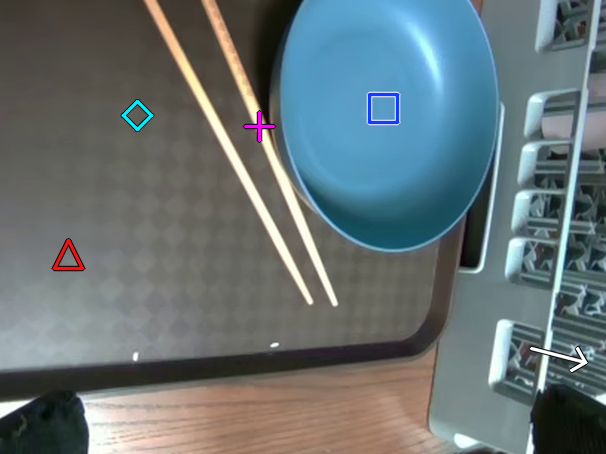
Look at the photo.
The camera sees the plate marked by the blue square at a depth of 383 mm.
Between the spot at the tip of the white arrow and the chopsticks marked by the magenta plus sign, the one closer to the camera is the chopsticks marked by the magenta plus sign.
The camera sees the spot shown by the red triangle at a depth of 274 mm.
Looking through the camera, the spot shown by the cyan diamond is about 286 mm away.
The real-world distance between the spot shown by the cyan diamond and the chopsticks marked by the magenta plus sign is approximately 80 mm.
